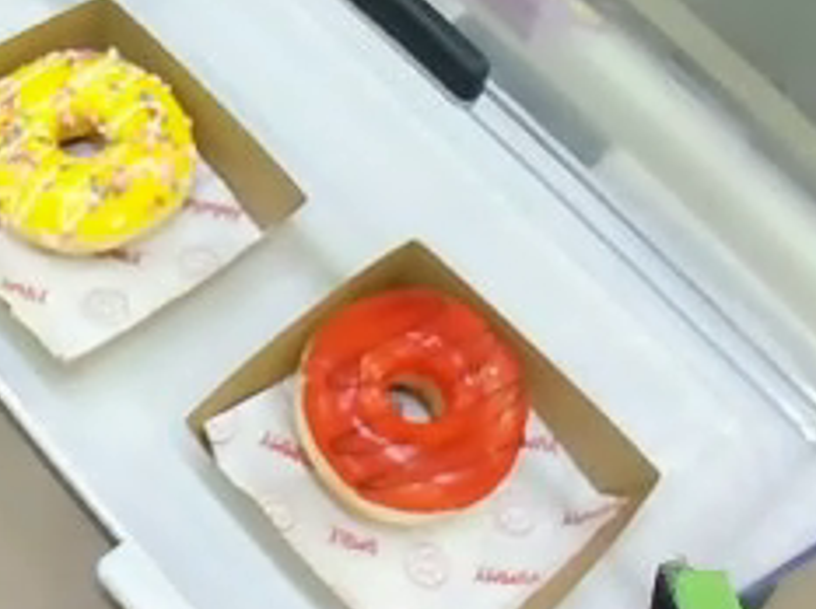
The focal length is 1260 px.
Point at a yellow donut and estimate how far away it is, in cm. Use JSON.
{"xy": [82, 141], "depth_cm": 54.7}
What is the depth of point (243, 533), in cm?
47.3
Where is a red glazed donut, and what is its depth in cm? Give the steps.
Position in the image: (393, 344)
Edge pixels: (415, 288), (415, 523)
Size in pixels = 523 - 288 = 235 px
Physical size ≈ 9.4 cm
Depth = focal length · physical size / size in pixels = 1260 · 9.4 / 235 = 50.4 cm
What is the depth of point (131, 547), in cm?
44.7
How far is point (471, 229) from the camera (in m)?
0.561
